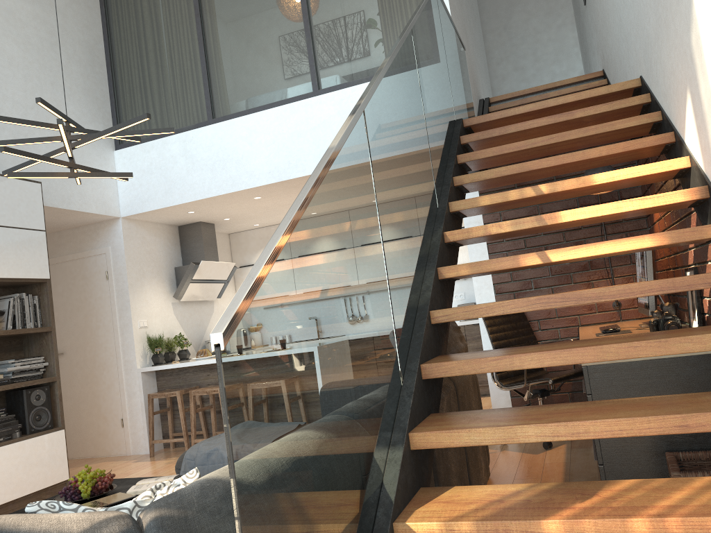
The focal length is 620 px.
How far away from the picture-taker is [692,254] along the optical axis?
10.2ft

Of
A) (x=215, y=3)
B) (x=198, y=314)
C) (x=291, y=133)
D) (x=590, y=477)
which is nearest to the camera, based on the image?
(x=590, y=477)

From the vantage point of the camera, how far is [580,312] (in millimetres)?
4788

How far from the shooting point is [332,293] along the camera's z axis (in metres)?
1.57

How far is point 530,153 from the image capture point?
3.58m

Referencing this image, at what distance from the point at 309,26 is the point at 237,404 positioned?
5.23 metres

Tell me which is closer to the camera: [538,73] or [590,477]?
[590,477]

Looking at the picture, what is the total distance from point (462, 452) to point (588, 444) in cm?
155

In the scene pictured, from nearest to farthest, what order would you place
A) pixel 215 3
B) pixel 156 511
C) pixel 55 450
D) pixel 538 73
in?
pixel 156 511 < pixel 55 450 < pixel 215 3 < pixel 538 73

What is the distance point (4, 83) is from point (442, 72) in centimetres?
377

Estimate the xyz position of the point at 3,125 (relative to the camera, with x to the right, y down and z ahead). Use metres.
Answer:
(-2.94, -1.17, 5.13)

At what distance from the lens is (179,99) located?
20.2ft

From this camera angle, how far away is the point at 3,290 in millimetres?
4869

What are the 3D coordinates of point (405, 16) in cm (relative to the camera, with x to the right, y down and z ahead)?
(44, -219, 540)

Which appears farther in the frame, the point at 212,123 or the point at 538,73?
the point at 538,73

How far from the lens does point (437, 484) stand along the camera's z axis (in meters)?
2.53

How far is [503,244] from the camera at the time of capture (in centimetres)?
500

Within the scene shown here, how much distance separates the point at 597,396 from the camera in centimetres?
271

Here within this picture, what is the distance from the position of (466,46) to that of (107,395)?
5.00m

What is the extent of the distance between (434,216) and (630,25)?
207cm

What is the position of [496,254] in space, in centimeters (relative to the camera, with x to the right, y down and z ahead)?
(115, -10, 502)

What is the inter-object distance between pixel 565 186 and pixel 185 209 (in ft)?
14.4

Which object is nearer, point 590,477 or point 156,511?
point 156,511
